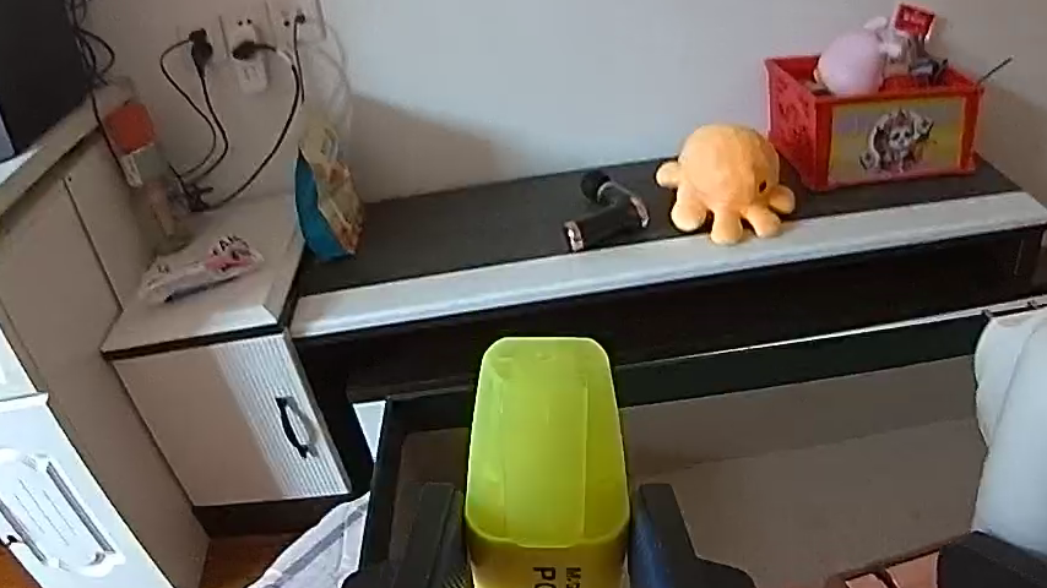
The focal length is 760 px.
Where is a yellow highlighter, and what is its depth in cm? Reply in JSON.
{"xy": [546, 521], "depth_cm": 10.8}
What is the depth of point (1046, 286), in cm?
105.2
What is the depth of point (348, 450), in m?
1.143
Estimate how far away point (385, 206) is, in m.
1.273
